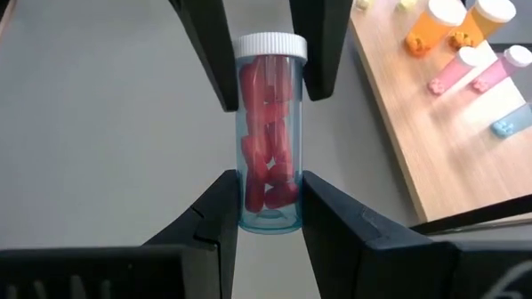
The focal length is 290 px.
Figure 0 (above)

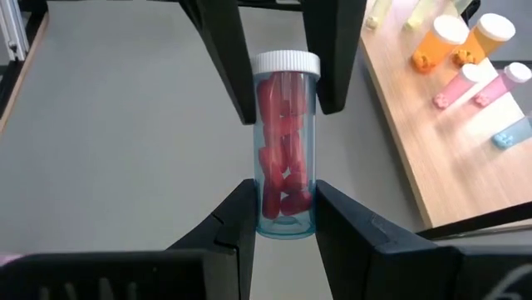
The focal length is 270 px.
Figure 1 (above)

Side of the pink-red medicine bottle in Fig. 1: right.
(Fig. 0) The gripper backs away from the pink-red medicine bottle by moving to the left.
